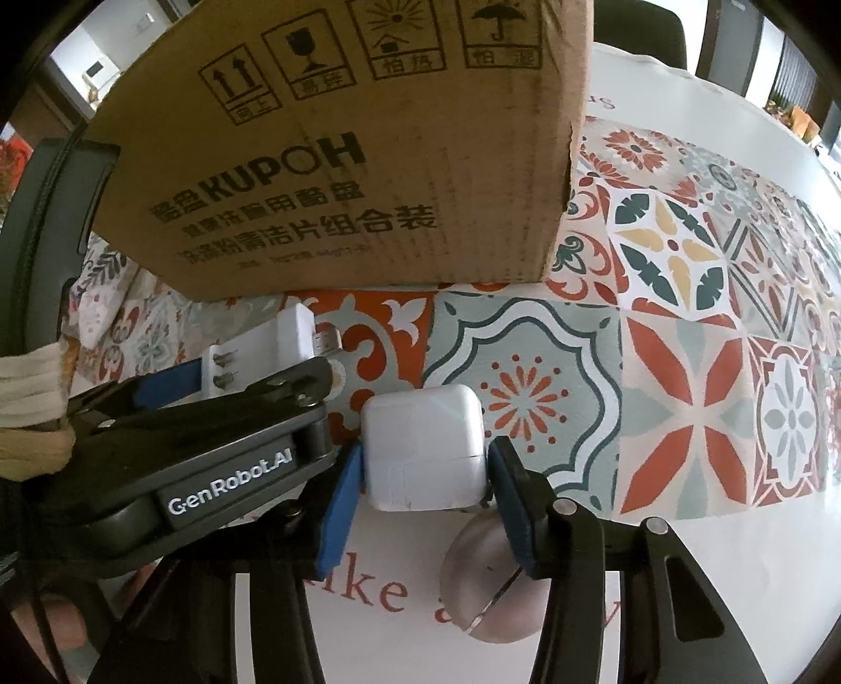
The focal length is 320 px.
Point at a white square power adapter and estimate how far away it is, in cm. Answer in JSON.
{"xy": [421, 438], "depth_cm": 10.7}
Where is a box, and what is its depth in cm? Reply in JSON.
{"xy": [296, 143], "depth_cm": 7.3}
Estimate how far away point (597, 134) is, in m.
0.177
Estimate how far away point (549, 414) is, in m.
0.130
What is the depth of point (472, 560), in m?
0.095
